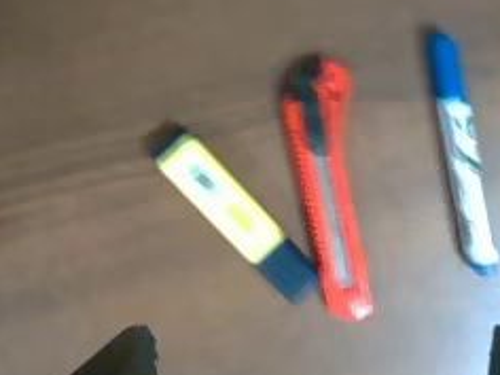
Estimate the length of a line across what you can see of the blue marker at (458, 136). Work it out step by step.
Physical size ≈ 14.1 cm
Opposite edges: (440, 33), (483, 273)
Apparent size = √((483 − 440)² + (273 − 33)²) = 244 px
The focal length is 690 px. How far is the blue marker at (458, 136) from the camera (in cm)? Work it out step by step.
Depth = focal length × physical size / apparent size = 690 × 14.1 / 244 = 39.9 cm
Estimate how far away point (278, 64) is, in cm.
39.8
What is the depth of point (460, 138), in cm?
39.6
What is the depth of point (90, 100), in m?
0.388
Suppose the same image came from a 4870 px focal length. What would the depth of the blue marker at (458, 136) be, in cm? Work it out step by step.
Depth = focal length × physical size / apparent size = 4870 × 14.1 / 244 = 281.4 cm
